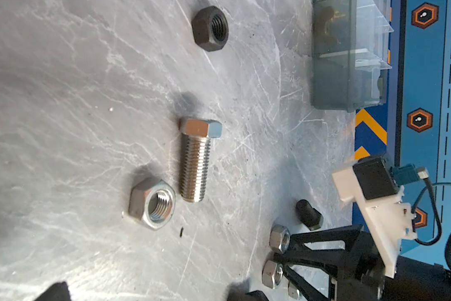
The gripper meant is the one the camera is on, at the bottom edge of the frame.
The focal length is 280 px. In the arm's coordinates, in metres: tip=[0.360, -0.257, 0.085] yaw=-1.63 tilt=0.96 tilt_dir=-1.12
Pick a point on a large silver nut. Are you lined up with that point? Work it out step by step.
Large silver nut: pixel (150, 207)
Where the gripper would land if lowered vertically: (90, 244)
Error right in the image ≈ 0.030 m
Error up in the image ≈ 0.012 m
Image right, in the arm's axes = (cos(yaw), sin(yaw)) = (cos(-1.63), sin(-1.63)) = (-0.059, -0.998)
Image up, in the arm's axes = (-sin(yaw), cos(yaw)) = (0.998, -0.059)
Move = error right × image right + error up × image up = 0.030 × (-0.059, -0.998) + 0.012 × (0.998, -0.059) = (0.010, -0.031) m
New position = tip + move = (0.360, -0.257) + (0.010, -0.031) = (0.370, -0.288) m
Distance to move = √(0.010² + (-0.031)²) = 0.033 m
Lined up (within 0.02 m)? 0.033 ≥ 0.02, so no
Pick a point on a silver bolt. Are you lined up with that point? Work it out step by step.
Silver bolt: pixel (201, 131)
Where the gripper would land if lowered vertically: (90, 244)
Error right in the image ≈ 0.059 m
Error up in the image ≈ 0.051 m
Image right, in the arm's axes = (cos(yaw), sin(yaw)) = (cos(-1.63), sin(-1.63)) = (-0.059, -0.998)
Image up, in the arm's axes = (-sin(yaw), cos(yaw)) = (0.998, -0.059)
Move = error right × image right + error up × image up = 0.059 × (-0.059, -0.998) + 0.051 × (0.998, -0.059) = (0.047, -0.062) m
New position = tip + move = (0.360, -0.257) + (0.047, -0.062) = (0.407, -0.319) m
Distance to move = √(0.047² + (-0.062)²) = 0.078 m
Lined up (within 0.02 m)? 0.078 ≥ 0.02, so no
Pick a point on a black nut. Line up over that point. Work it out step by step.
Black nut: pixel (209, 23)
Where the gripper would land if lowered vertically: (90, 244)
Error right in the image ≈ 0.073 m
Error up in the image ≈ 0.115 m
Image right, in the arm's axes = (cos(yaw), sin(yaw)) = (cos(-1.63), sin(-1.63)) = (-0.059, -0.998)
Image up, in the arm's axes = (-sin(yaw), cos(yaw)) = (0.998, -0.059)
Move = error right × image right + error up × image up = 0.073 × (-0.059, -0.998) + 0.115 × (0.998, -0.059) = (0.110, -0.080) m
New position = tip + move = (0.360, -0.257) + (0.110, -0.080) = (0.470, -0.337) m
Distance to move = √(0.110² + (-0.080)²) = 0.136 m
Lined up before the move (within 0.02 m)? 0.136 ≥ 0.02, so no
